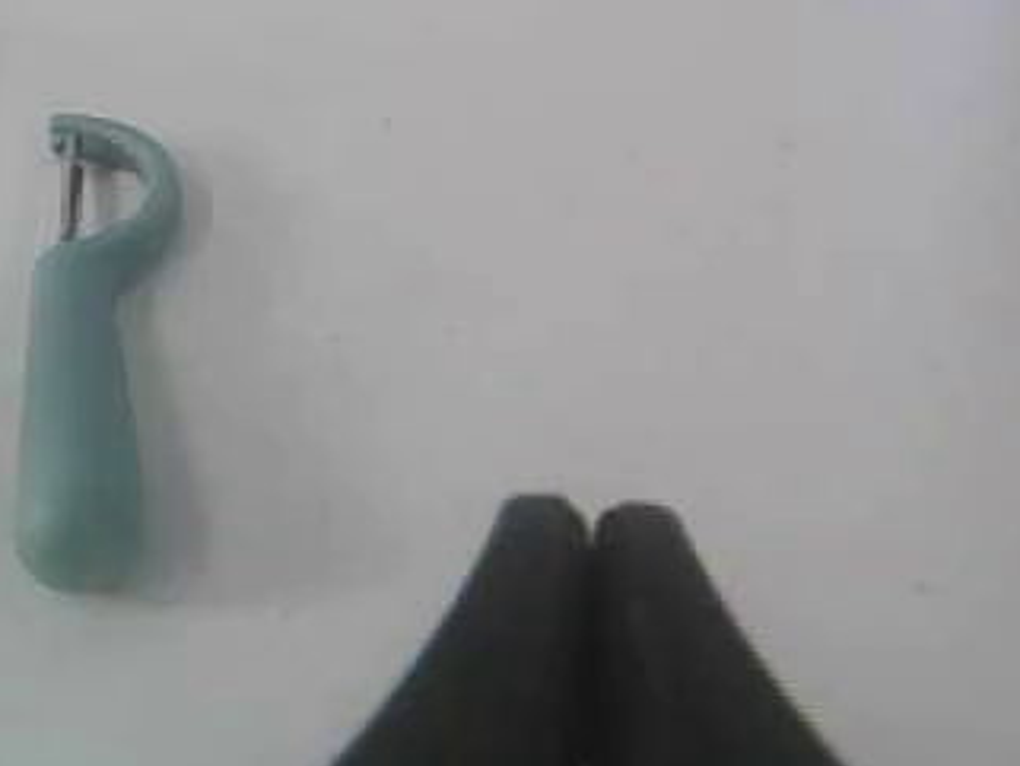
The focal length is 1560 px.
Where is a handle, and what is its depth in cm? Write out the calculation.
Position in the image: (81, 475)
Edges: (23, 416), (131, 416)
Size in pixels = 131 − 23 = 108 px
True size ≈ 2.2 cm
Depth = focal length × true size / size in pixels = 1560 × 2.2 / 108 = 31.8 cm
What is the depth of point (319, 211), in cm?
41.2
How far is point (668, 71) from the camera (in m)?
0.465
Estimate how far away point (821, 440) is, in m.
0.341
